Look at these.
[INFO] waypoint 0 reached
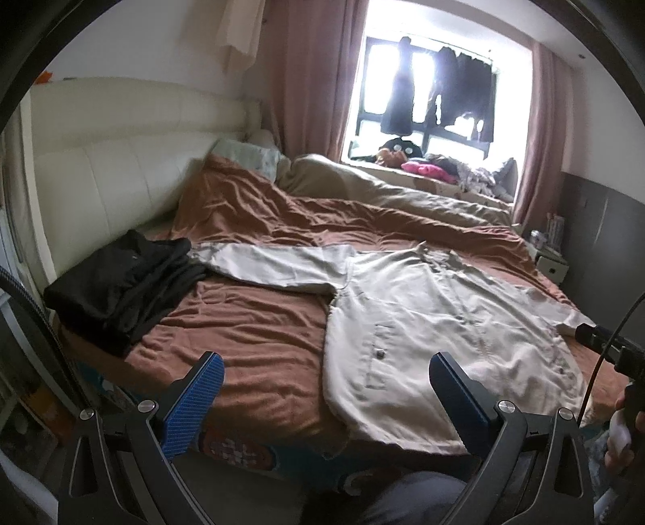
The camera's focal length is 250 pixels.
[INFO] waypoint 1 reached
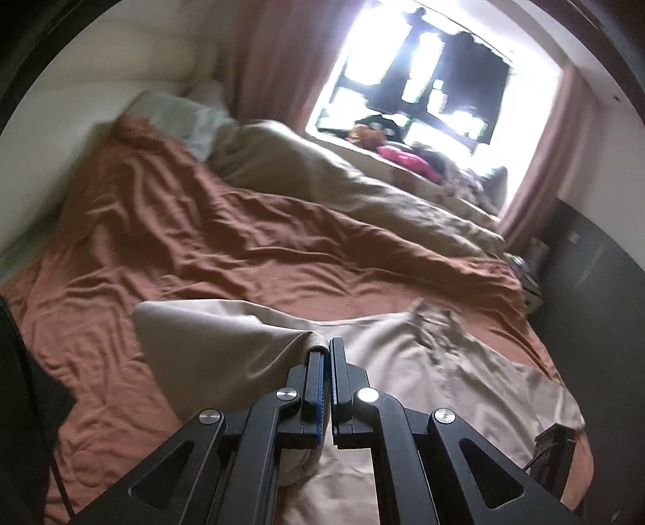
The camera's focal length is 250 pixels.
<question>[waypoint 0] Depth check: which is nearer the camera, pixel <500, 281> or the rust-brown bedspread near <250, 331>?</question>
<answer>the rust-brown bedspread near <250, 331></answer>
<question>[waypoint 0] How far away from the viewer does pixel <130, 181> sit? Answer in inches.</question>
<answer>24.5 inches</answer>
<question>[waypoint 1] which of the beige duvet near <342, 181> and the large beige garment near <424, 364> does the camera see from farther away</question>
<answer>the beige duvet</answer>
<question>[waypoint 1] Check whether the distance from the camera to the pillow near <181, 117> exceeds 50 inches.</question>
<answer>no</answer>
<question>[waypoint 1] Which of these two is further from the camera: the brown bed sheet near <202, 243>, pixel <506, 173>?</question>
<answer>pixel <506, 173></answer>
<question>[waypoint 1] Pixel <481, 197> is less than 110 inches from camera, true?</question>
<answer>yes</answer>
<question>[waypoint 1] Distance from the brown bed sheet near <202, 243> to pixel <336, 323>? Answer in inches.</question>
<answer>13.8 inches</answer>
